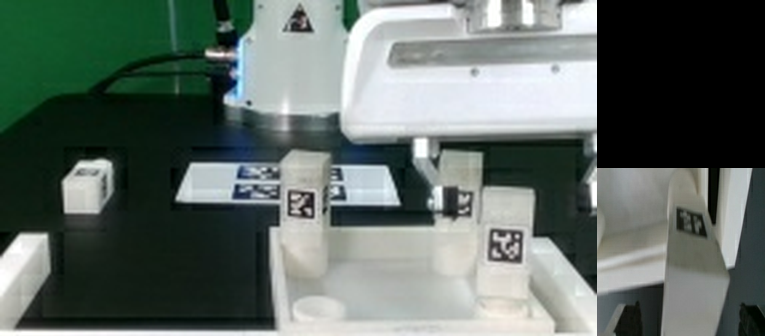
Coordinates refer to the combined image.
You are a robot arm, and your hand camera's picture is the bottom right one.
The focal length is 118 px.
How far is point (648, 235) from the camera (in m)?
0.160
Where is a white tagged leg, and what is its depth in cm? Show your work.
Location: (693, 258)
Edges: (667, 251), (721, 254)
Apparent size = sqrt((721 - 667)**2 + (254 - 251)**2) = 54 px
True size ~ 3.0 cm
Depth = focal length * true size / apparent size = 118 * 3.0 / 54 = 6.6 cm
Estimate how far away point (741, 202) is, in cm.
12.5
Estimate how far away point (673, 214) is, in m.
0.084
